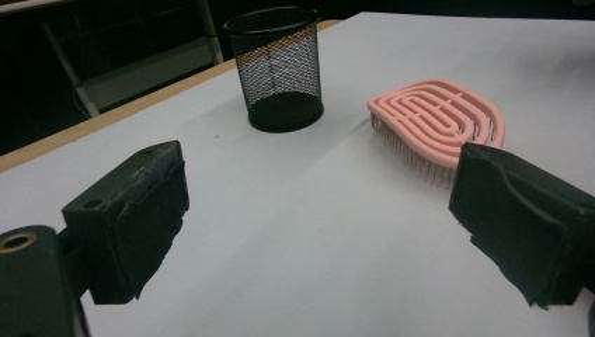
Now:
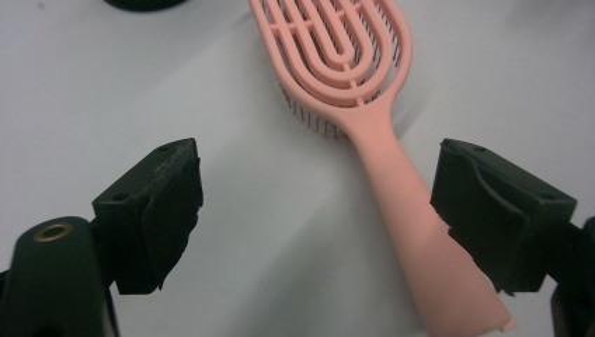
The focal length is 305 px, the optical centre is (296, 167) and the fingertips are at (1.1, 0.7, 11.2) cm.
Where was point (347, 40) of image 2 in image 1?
[450, 120]
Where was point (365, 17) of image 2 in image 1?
[457, 107]
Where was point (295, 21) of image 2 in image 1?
[408, 115]
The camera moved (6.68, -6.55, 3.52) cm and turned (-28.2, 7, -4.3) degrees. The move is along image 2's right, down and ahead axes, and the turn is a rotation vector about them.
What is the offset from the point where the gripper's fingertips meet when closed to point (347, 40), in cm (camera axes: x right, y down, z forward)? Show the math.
In image 1: (450, 120)
Lens distortion: small
With the camera's turn undone = (450, 120) rotated by (28.2, -7, 4.3) degrees = (442, -40)
Parallax in x = 442 - 347 = 95 px
Pixels from centre = 442 - 296 = 146 px
Depth = (focal length * move right - pixels from centre * move ahead) / parallax = (305 * 6.68 - 146 * 3.52) / 95 = (2037.4 - 513.92) / 95 = 1523.48 / 95 = 16.0 cm
Right of the camera = (x - centre x) * depth / focal length = (347 - 296) * 16.0 / 305 = 2.7 cm
Down from the camera = (y - centre y) * depth / focal length = (40 - 167) * 16.0 / 305 = -6.7 cm
Offset = (right, down, depth) - fingertips = (2.7, -6.7, 16.0) - (1.1, 0.7, 11.2) = (1.6, -7.4, 4.8) cm
Between the fingers? no
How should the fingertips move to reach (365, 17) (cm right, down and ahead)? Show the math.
In image 1: (457, 107)
Lens distortion: small
With the camera's turn undone = (457, 107) rotated by (28.2, -7, 4.3) degrees = (455, -57)
Parallax in x = 455 - 365 = 90 px
Pixels from centre = 455 - 296 = 159 px
Depth = (focal length * move right - pixels from centre * move ahead) / parallax = (305 * 6.68 - 159 * 3.52) / 90 = (2037.4 - 559.68) / 90 = 1477.72 / 90 = 16.4 cm
Right of the camera = (x - centre x) * depth / focal length = (365 - 296) * 16.4 / 305 = 3.7 cm
Down from the camera = (y - centre y) * depth / focal length = (17 - 167) * 16.4 / 305 = -8.1 cm
Offset = (right, down, depth) - fingertips = (3.7, -8.1, 16.4) - (1.1, 0.7, 11.2) = (2.6, -8.8, 5.2) cm
Between the fingers? no
